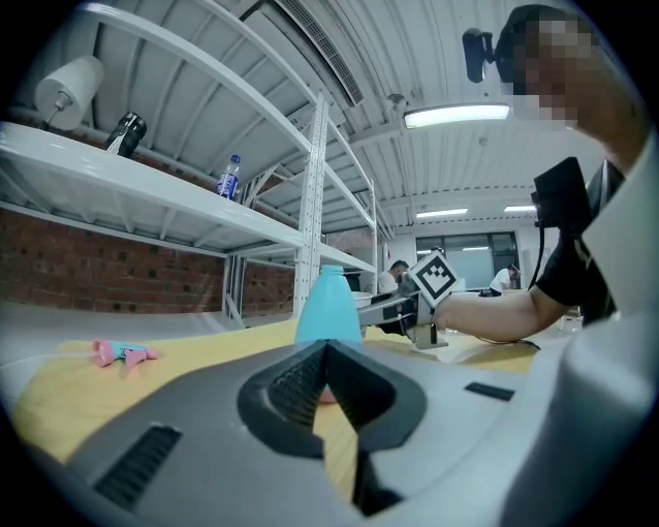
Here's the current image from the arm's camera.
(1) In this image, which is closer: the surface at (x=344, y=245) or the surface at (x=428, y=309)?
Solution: The surface at (x=428, y=309).
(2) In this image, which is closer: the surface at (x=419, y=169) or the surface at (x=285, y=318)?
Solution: The surface at (x=285, y=318).
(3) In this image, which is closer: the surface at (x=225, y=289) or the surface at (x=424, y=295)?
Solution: The surface at (x=424, y=295).
